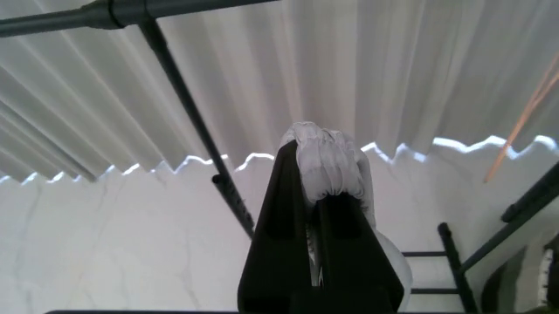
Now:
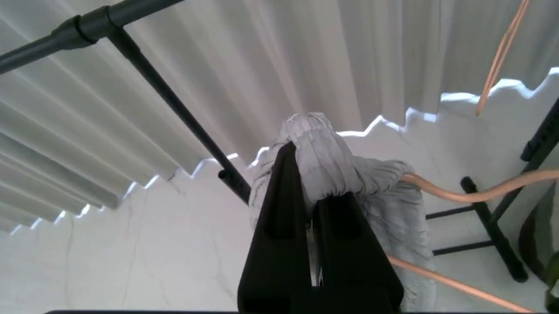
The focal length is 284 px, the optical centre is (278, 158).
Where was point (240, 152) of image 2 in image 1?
[231, 154]
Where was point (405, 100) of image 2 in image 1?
[399, 135]
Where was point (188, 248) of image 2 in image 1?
[157, 239]
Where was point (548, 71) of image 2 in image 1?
[534, 138]
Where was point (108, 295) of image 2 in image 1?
[63, 273]
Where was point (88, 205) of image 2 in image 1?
[62, 173]
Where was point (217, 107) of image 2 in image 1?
[217, 105]
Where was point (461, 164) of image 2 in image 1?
[441, 210]
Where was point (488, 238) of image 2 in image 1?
[454, 286]
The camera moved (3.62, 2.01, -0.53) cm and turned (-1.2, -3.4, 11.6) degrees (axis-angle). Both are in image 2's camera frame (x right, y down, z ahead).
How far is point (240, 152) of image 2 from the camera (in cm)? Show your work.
Same point in image 1: (231, 154)
Lens distortion: small
Corrected for the turn = (231, 154) rotated by (1.2, 3.4, -11.6) degrees = (248, 156)
Disparity in x = 248 − 240 = 8 px, too small to triangulate
Depth ≈ 153.8 cm
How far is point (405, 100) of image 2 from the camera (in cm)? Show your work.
Same point in image 1: (399, 135)
Lens distortion: small
Corrected for the turn = (399, 135) rotated by (1.2, 3.4, -11.6) degrees = (412, 102)
Disparity in x = 412 − 405 = 7 px, too small to triangulate
Depth ≈ 132.3 cm
